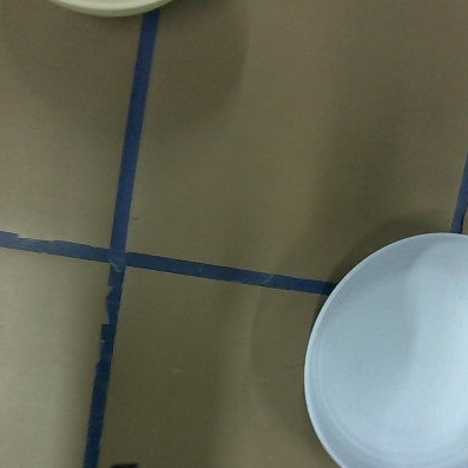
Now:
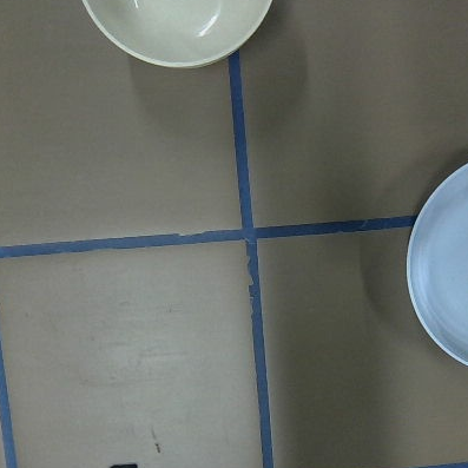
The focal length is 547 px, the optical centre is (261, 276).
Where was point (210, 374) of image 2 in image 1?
[21, 430]
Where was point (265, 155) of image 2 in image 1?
[163, 160]
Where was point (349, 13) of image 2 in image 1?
[311, 12]
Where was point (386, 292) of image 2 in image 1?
[274, 368]
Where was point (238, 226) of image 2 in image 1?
[105, 244]
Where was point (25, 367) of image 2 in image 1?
out of view
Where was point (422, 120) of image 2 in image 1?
[366, 170]
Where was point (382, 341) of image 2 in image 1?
[256, 426]
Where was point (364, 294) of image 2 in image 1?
[248, 364]
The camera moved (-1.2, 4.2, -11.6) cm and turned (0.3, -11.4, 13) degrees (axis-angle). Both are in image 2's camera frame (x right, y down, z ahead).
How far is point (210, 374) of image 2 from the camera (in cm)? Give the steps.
In image 1: (21, 430)
Lens distortion: small
Without the rotation = (21, 430) rotated by (-0.3, 11.4, -13) degrees = (179, 460)
Disparity in y = 460 − 374 = 86 px
Pixels from centre = 460 − 276 = 184 px
Depth = (focal length × move down − pixels from centre × move ahead) ÷ disparity = (547 × 4.2 − 184 × (-11.6)) ÷ 86 = (2297.4 − (-2134.4)) ÷ 86 = 4431.8 ÷ 86 = 51.5 cm
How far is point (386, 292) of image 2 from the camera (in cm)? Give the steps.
In image 1: (274, 368)
Lens distortion: small
Without the rotation = (274, 368) rotated by (-0.3, 11.4, -13) degrees = (406, 356)
Disparity in y = 356 − 292 = 64 px
Pixels from centre = 356 − 276 = 80 px
Depth = (focal length × move down − pixels from centre × move ahead) ÷ disparity = (547 × 4.2 − 80 × (-11.6)) ÷ 64 = (2297.4 − (-928)) ÷ 64 = 3225.4 ÷ 64 = 50.4 cm
